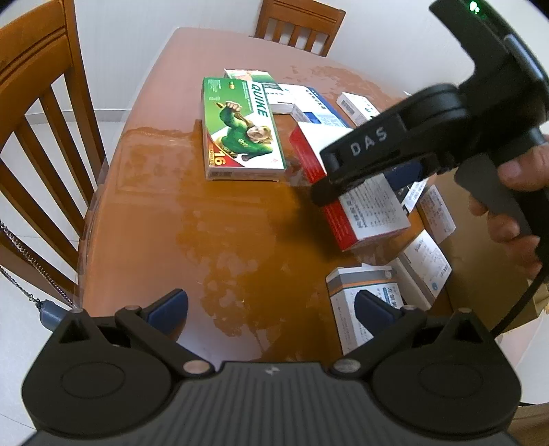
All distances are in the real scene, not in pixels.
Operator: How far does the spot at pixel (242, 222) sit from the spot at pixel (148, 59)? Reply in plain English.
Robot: A straight line from the spot at pixel (148, 59) to the spot at pixel (242, 222) would be 116.3 centimetres long.
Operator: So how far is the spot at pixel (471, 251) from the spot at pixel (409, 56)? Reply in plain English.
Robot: Straight-line distance, the spot at pixel (471, 251) to the spot at pixel (409, 56): 123.2 centimetres.
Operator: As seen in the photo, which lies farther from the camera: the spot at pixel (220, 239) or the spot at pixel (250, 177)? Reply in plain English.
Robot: Between the spot at pixel (220, 239) and the spot at pixel (250, 177), the greater distance from the camera belongs to the spot at pixel (250, 177).
